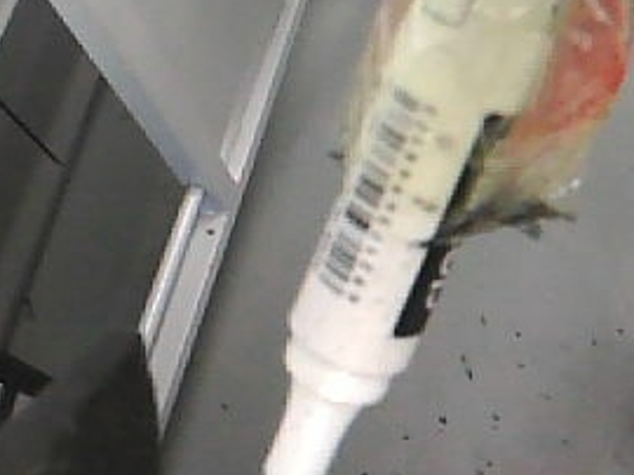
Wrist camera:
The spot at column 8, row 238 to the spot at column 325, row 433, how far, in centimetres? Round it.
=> 95
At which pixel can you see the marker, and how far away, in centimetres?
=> column 412, row 196, 12cm
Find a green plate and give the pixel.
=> no green plate in view
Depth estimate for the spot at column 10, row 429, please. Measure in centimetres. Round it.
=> 10
